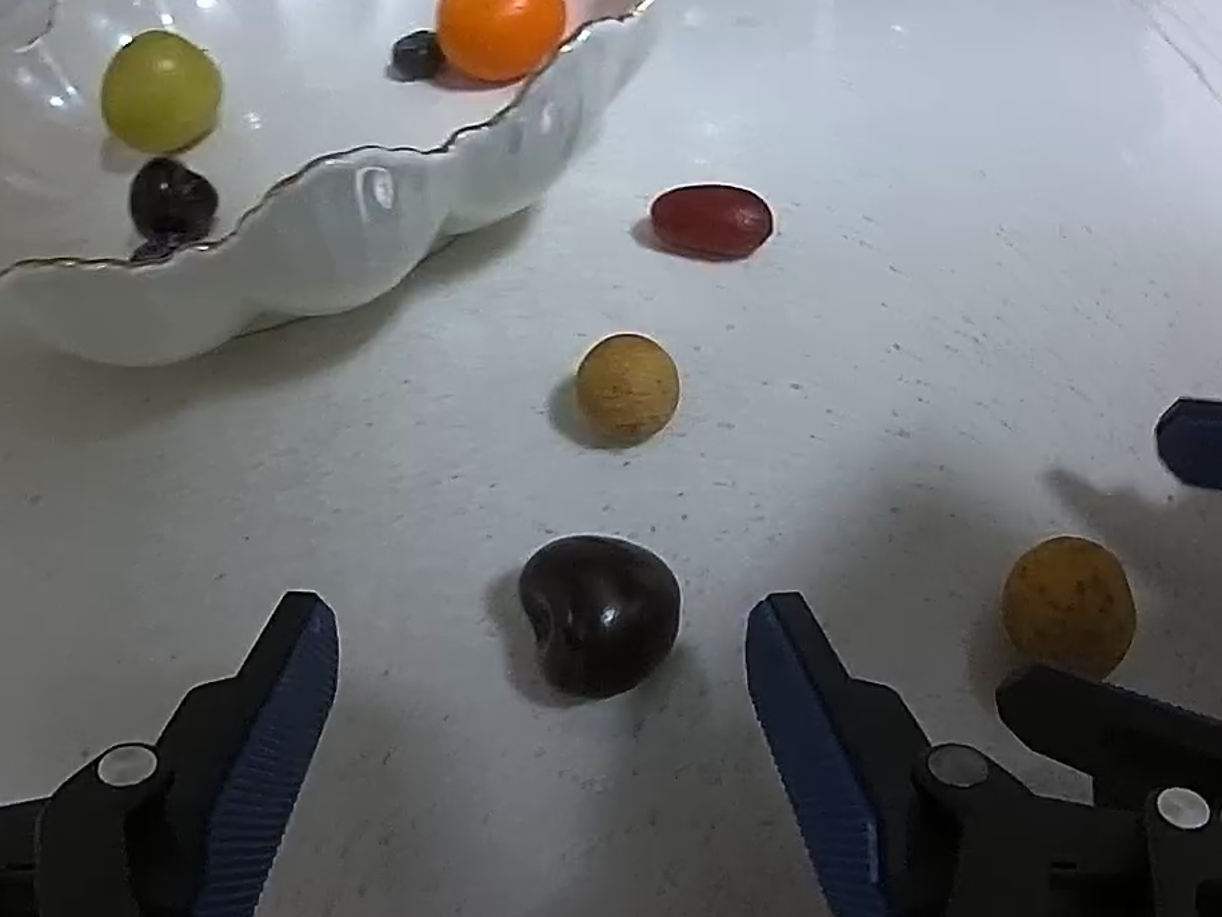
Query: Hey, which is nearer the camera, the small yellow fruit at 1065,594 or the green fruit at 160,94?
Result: small yellow fruit
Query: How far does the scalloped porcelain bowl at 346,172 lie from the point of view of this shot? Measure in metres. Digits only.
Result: 0.139
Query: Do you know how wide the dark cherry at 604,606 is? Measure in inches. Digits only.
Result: 1.0
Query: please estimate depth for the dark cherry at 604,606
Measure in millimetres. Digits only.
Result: 131
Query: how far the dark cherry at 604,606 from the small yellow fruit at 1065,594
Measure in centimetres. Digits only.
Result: 8.0
